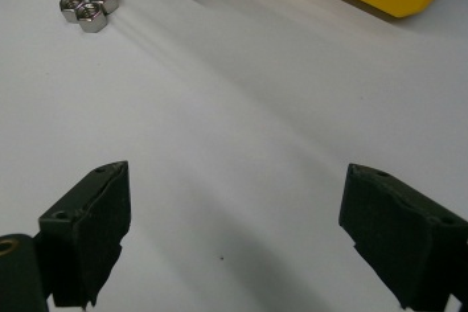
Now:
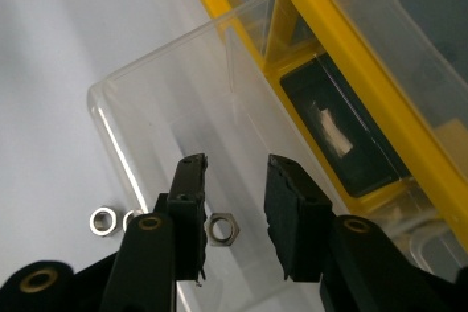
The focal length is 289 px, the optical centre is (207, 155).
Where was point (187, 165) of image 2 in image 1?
on the gripper
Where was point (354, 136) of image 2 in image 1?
out of view
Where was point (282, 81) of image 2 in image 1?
out of view
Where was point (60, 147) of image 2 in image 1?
out of view
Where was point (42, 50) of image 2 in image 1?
out of view
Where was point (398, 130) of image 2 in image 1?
out of view
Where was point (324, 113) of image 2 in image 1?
out of view
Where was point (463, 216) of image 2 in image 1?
out of view
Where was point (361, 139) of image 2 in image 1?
out of view
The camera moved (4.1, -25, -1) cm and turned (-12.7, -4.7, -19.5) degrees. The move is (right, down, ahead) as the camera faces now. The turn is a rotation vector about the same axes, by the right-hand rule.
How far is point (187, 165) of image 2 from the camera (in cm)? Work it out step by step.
Match in image 1: it moves with the camera, so can't triangulate
Depth by eye ≈ 9.8 cm
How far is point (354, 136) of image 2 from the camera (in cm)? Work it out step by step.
Match in image 1: out of view, so can't triangulate
Depth by eye ≈ 19.8 cm
